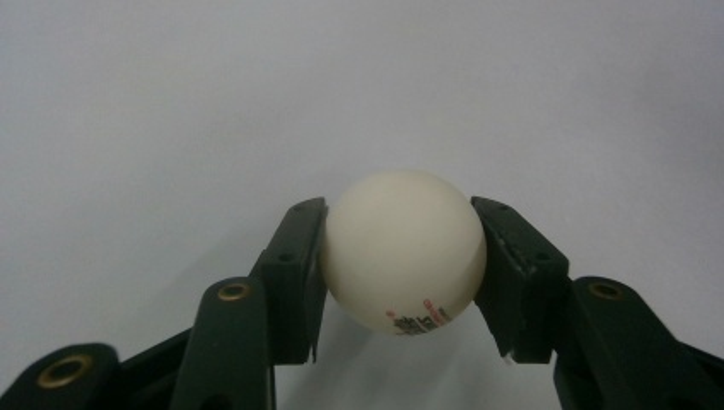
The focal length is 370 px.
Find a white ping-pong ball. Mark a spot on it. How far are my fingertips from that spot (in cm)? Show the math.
Where the fingertips would meet: at (393, 229), depth ≈ 11.4 cm
White ping-pong ball: at (403, 245), depth ≈ 6.7 cm
Ahead = object depth - fingertip depth = 6.7 - 11.4 = -4.7 cm
Right of the fingertips ≈ -0.2 cm
Down from the fingertips ≈ 0.0 cm
Total distance = √(ahead² + right² + down²) = √((-4.7)² + (-0.2)² + 0.0²) = 4.7 cm
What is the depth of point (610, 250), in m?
0.149
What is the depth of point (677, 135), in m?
0.188
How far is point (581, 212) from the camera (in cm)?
15.7
